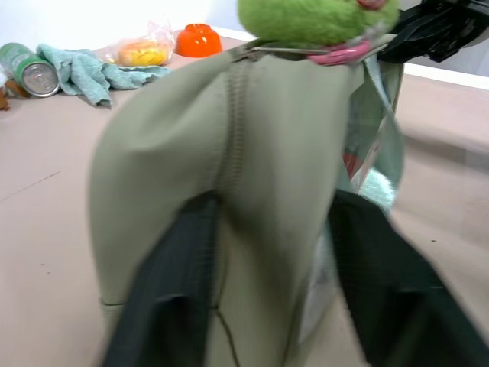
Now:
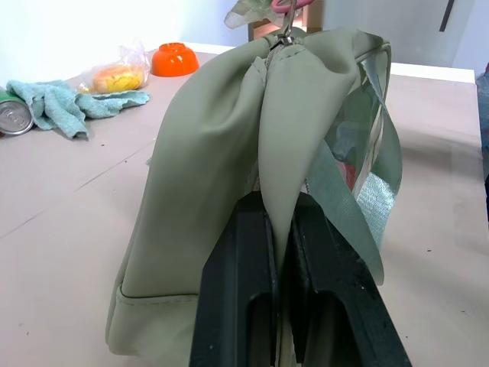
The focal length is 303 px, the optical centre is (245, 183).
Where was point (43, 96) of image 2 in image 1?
[70, 63]
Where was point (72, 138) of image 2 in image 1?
[95, 105]
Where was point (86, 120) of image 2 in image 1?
[110, 89]
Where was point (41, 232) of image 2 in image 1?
[64, 186]
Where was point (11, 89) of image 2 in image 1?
[40, 52]
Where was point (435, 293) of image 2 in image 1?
hidden
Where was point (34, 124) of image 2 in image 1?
[59, 88]
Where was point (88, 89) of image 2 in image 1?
[113, 61]
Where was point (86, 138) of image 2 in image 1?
[109, 107]
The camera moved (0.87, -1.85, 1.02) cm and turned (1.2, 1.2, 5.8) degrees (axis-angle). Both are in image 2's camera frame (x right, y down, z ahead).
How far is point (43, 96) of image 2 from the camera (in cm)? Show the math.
Same point in image 1: (70, 63)
Lens distortion: small
Corrected for the turn = (70, 63) rotated by (-1.2, -1.2, -5.8) degrees = (52, 87)
Disparity in x = 52 - 43 = 9 px, too small to triangulate
Estimated depth ≈ 47.2 cm
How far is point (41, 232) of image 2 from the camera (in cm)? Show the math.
Same point in image 1: (64, 186)
Lens distortion: small
Corrected for the turn = (64, 186) rotated by (-1.2, -1.2, -5.8) degrees = (57, 211)
Disparity in y = 211 - 232 = -21 px
Pixels from centre = 211 - 183 = 28 px
Depth = (focal length · move down - pixels from centre · move ahead) / disparity = (303 · (-1.85) - 28 · 1.02) / (-21) = (-560.55 - 28.56) / (-21) = -589.11 / (-21) = 28.1 cm
